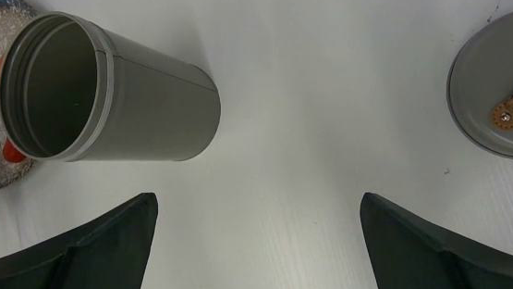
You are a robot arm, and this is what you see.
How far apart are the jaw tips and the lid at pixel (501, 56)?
About 22.4 cm
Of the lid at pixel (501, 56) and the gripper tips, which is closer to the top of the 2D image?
The lid at pixel (501, 56)
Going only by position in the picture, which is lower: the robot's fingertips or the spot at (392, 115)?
The robot's fingertips
